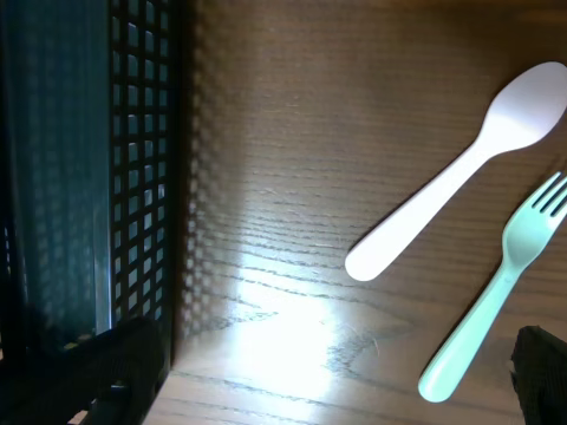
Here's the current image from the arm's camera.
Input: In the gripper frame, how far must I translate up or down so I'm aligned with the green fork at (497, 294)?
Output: 6.8 centimetres down
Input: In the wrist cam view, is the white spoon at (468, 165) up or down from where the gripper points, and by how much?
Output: 0.5 centimetres up
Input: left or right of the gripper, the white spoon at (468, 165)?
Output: right
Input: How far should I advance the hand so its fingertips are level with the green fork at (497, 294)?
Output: 11.4 centimetres
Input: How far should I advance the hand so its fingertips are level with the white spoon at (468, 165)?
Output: 13.3 centimetres
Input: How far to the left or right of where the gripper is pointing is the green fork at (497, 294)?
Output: 9.6 centimetres right
